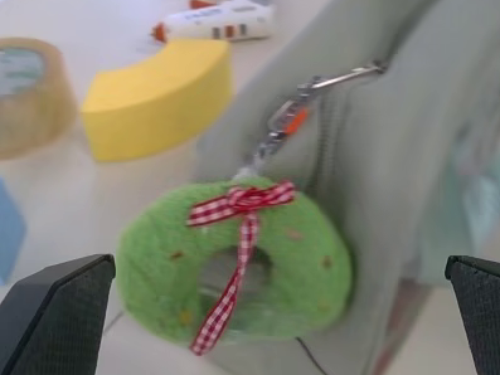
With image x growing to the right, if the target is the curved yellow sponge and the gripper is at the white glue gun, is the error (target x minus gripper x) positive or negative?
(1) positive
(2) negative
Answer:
2
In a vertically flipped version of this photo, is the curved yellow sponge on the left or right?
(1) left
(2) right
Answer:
1
